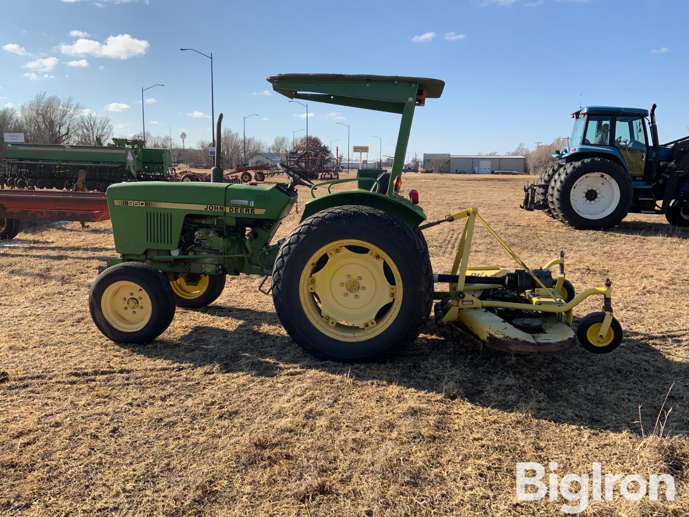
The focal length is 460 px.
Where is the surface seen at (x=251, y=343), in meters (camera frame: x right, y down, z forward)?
(-0.81, 0.74, 4.05)

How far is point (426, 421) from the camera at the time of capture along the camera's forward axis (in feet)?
9.02

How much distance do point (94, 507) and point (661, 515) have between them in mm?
2508

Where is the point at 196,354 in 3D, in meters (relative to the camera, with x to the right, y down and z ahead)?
(-1.21, 0.78, 3.80)

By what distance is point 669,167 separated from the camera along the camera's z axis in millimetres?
10234

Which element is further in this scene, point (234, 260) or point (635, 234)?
point (635, 234)

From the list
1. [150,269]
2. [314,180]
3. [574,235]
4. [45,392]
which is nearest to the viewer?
[45,392]

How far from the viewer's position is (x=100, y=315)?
391cm

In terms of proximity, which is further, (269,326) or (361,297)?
(269,326)

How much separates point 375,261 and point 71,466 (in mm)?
2245

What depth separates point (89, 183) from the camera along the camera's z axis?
22375 mm

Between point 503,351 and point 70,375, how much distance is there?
3.20 m

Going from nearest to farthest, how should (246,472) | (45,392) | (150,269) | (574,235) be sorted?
(246,472)
(45,392)
(150,269)
(574,235)

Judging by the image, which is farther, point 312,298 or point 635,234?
point 635,234

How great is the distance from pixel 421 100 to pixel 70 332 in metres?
3.72

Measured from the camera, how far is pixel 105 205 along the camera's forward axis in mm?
7922

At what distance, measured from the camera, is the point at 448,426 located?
2.71 m

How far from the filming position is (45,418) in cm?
278

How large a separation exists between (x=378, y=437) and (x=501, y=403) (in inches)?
36.0

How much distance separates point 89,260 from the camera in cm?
732

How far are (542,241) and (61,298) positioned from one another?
804cm

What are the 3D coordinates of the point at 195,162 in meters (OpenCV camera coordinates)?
(-20.31, -13.02, 63.16)

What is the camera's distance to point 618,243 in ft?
28.8
